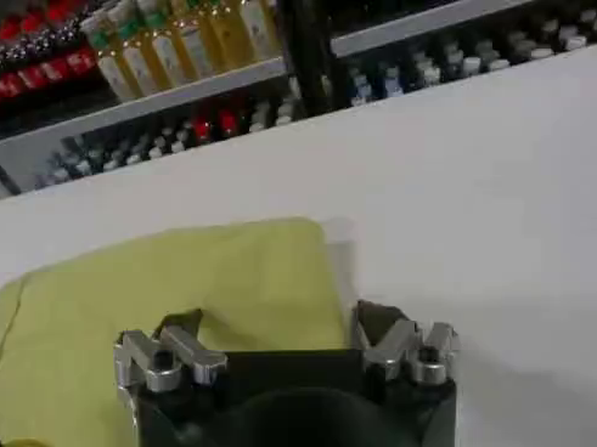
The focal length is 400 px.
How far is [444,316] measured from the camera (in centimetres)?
21.3

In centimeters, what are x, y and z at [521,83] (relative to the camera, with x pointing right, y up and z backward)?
(20.1, 12.7, -37.8)

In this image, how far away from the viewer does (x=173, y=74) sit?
3.008 feet

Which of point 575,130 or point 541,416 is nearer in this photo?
point 541,416

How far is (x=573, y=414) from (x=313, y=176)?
0.241 m

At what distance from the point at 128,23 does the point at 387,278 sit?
2.928ft

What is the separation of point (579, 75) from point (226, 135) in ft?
2.538

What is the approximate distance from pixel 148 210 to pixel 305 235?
18.7 cm

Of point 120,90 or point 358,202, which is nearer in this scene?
point 358,202

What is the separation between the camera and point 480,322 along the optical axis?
0.206 meters

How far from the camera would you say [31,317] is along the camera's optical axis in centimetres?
29.2

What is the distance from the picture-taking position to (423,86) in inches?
35.71

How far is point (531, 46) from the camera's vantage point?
2.959 feet

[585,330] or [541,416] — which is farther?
[585,330]

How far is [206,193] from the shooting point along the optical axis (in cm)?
37.9

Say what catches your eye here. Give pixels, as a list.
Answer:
- shirt [161,310]

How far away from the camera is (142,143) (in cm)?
111.8

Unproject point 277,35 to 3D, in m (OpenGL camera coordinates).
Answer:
(-0.045, 0.399, -0.860)
